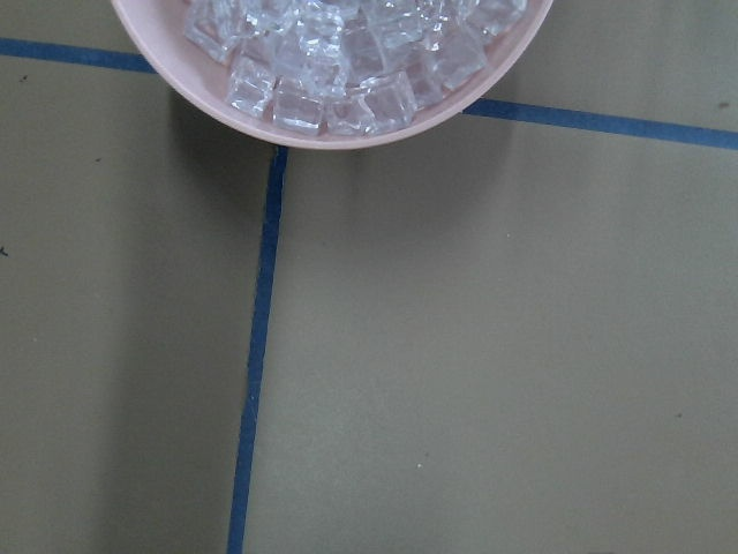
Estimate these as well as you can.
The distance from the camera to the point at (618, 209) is 330 mm.
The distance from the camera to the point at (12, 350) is 341 mm.
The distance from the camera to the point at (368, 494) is 348 mm.
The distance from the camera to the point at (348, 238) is 332 mm.
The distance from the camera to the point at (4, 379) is 342 mm.
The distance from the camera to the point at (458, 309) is 336 mm.
